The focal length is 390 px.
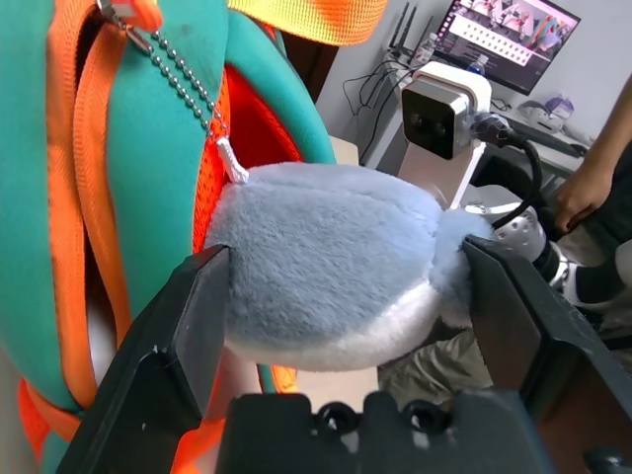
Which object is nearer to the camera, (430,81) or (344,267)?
(344,267)

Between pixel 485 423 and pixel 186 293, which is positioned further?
pixel 186 293

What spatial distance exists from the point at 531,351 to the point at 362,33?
0.483 feet

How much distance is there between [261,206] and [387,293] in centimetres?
5.3

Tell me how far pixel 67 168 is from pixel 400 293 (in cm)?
10.9

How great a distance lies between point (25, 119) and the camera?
115 mm

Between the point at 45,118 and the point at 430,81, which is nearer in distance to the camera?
the point at 45,118

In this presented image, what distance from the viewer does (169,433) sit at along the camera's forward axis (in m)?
0.085

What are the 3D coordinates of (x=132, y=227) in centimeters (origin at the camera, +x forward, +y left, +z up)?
(12.5, 5.9, 0.4)

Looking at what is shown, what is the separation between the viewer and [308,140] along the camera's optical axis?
15.9 cm

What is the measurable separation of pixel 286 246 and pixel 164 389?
60 millimetres

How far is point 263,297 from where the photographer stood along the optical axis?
0.121m

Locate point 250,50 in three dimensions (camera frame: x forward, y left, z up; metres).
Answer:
(0.137, 0.024, 0.067)

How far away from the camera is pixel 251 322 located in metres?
0.120

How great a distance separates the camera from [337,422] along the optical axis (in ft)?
0.224

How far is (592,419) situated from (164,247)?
11.9cm

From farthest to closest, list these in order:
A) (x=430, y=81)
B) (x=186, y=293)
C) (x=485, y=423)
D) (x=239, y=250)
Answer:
(x=430, y=81)
(x=239, y=250)
(x=186, y=293)
(x=485, y=423)

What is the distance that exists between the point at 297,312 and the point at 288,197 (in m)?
0.042

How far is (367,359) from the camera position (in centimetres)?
11.5

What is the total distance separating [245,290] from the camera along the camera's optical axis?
0.123 m

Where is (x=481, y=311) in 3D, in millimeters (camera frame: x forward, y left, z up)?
(106, -45, -20)

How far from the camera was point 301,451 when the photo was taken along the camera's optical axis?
0.061 metres

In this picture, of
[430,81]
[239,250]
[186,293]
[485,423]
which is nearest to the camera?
[485,423]
